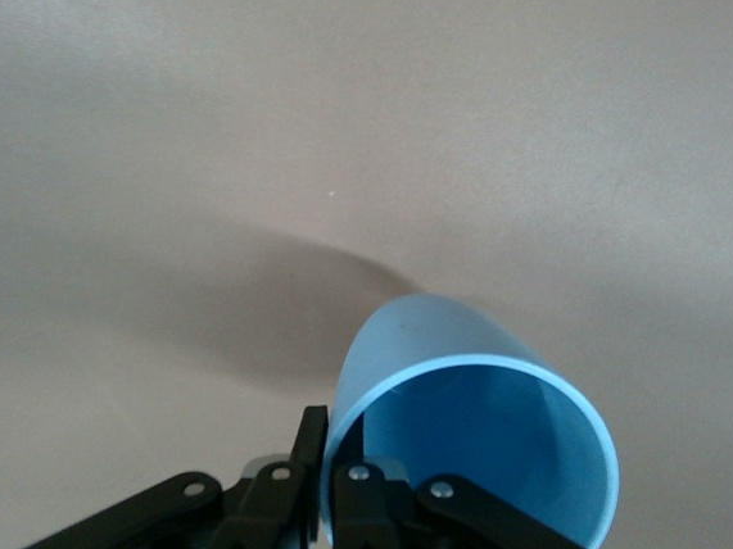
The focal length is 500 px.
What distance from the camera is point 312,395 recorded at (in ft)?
0.816

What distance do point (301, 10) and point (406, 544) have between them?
198 millimetres

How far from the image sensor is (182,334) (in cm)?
23.7

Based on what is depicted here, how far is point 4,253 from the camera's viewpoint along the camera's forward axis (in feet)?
0.730

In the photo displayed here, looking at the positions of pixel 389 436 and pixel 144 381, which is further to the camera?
pixel 144 381

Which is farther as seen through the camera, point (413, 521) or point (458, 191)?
point (458, 191)

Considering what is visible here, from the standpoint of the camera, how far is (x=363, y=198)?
0.226 meters

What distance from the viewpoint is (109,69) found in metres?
0.206

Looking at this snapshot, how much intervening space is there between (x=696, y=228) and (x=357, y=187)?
0.540ft

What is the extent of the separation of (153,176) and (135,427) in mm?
126

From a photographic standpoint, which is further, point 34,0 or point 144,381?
point 144,381

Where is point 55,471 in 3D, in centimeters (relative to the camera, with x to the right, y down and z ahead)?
(-15.8, 10.1, 25.2)

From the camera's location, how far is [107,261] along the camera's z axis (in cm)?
22.6

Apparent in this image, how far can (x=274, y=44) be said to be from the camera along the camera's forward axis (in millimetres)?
207

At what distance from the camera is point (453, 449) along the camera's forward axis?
0.634ft

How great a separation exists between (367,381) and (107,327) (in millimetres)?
162

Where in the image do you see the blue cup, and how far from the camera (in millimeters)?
(487, 430), 194 millimeters

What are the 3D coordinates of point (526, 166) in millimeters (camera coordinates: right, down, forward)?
(73, -49, 226)
